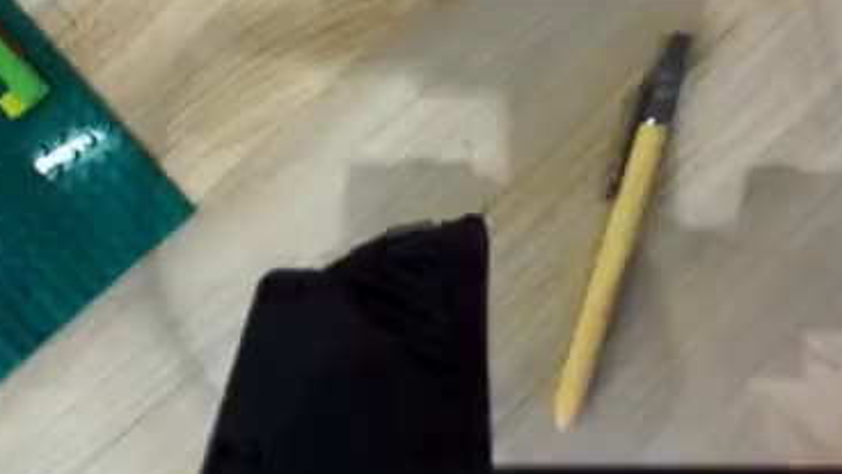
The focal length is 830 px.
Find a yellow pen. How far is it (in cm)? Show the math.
Location: (630, 188)
Edge pixels: (556, 425), (680, 32)
Span in pixels = √((680 − 556)² + (425 − 32)²) = 412 px
Actual span ≈ 14.6 cm
Depth = focal length × actual span ÷ span in pixels = 830 × 14.6 ÷ 412 = 29.4 cm
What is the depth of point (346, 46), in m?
0.300
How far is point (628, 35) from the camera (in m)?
0.298
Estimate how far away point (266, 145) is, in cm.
30.2
